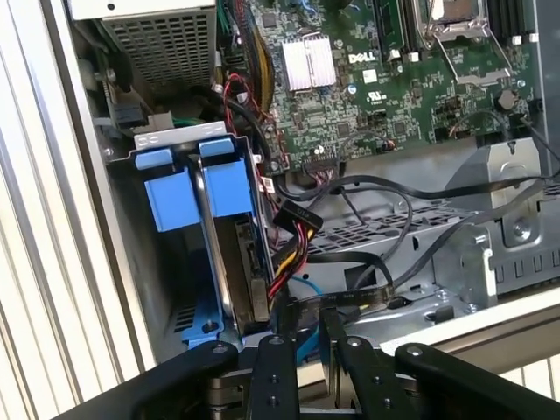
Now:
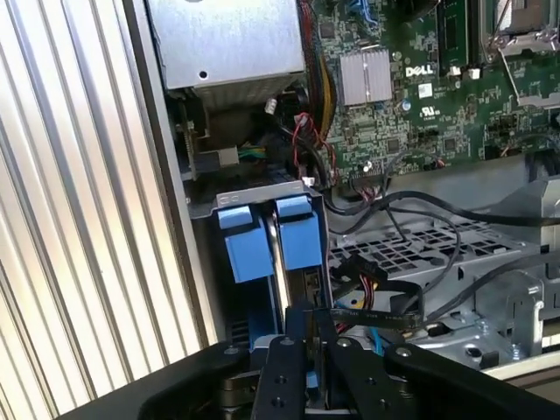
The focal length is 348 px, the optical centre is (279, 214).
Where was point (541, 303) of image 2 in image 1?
[489, 251]
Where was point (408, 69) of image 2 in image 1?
[351, 56]
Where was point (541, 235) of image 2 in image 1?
[492, 202]
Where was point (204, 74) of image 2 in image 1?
[112, 6]
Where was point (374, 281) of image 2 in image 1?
[308, 226]
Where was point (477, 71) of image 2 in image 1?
[415, 54]
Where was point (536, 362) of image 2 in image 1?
[493, 314]
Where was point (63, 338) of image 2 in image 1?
out of view
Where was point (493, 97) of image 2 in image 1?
[437, 82]
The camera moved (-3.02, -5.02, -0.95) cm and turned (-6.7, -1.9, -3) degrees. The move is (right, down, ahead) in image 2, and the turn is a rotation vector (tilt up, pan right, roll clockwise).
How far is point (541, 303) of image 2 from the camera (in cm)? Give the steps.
Match in image 1: (489, 251)
Lens distortion: small
Without the rotation = (489, 251) rotated by (6.7, 1.9, 3) degrees = (502, 222)
Shift in y = 222 - 303 = -81 px
Pixels from centre = 222 - 214 = 8 px
Depth = (focal length * move down - pixels from centre * move ahead) / shift = (348 * (-5.02) - 8 * (-0.95)) / (-81) = (-1746.96 - (-7.6)) / (-81) = -1739.36 / (-81) = 21.5 cm
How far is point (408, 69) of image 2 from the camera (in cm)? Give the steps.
Match in image 1: (351, 56)
Lens distortion: small
Without the rotation = (351, 56) rotated by (6.7, 1.9, 3) degrees = (378, 7)
Shift in y = 7 - 69 = -62 px
Pixels from centre = 7 - 214 = -207 px
Depth = (focal length * move down - pixels from centre * move ahead) / shift = (348 * (-5.02) - (-207) * (-0.95)) / (-62) = (-1746.96 - 196.65) / (-62) = -1943.61 / (-62) = 31.3 cm
